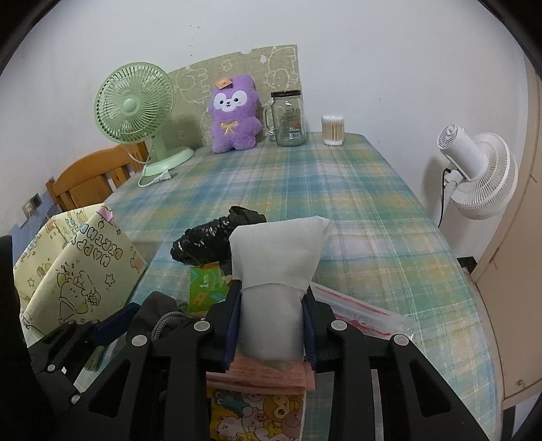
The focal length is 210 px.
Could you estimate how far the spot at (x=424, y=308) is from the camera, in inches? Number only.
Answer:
5.4
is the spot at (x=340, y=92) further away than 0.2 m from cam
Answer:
Yes.
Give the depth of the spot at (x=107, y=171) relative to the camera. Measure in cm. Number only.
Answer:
65.3
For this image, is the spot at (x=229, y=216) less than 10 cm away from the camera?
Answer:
No.
